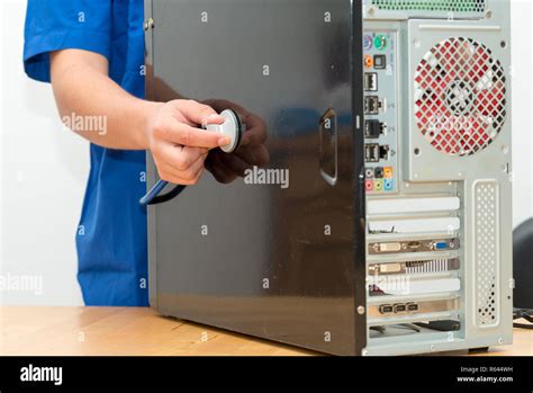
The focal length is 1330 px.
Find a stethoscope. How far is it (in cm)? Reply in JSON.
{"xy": [220, 128], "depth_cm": 140.7}
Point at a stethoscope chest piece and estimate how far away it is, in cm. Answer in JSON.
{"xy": [228, 130], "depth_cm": 140.9}
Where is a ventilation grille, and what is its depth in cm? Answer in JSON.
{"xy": [486, 252], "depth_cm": 135.6}
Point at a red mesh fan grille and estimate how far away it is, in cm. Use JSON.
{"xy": [460, 97], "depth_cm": 132.7}
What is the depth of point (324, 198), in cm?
132.5
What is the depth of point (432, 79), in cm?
131.5
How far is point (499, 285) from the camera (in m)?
1.362
